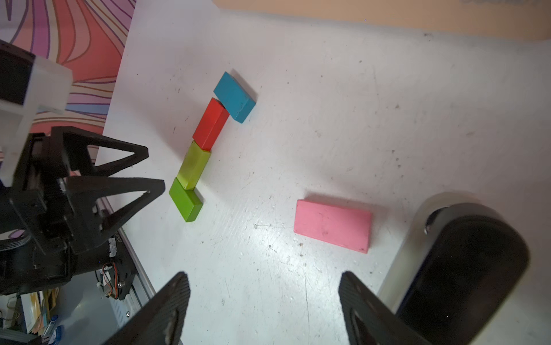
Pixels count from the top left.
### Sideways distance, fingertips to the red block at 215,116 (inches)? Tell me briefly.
It's 2.8 inches to the left.

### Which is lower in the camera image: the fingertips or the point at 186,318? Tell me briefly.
In the camera image, the point at 186,318 appears lower than the fingertips.

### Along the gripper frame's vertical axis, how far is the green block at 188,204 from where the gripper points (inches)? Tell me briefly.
The gripper should go 2.7 inches down.

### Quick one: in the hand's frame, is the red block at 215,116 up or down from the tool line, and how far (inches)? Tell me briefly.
You'd move 1.4 inches up.

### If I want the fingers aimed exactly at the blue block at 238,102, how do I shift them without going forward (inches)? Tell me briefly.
1.4 inches to the left and 2.1 inches up, roughly.

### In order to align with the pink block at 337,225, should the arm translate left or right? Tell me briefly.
right

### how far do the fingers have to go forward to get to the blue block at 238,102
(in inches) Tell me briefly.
About 7.0 inches.

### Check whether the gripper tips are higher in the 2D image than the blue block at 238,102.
No.

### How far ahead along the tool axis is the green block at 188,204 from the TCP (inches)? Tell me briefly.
6.2 inches along the approach axis.

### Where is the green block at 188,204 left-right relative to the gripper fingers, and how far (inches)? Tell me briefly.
4.4 inches to the left or so.

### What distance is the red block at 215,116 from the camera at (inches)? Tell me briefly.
Roughly 9.9 inches from the viewpoint.

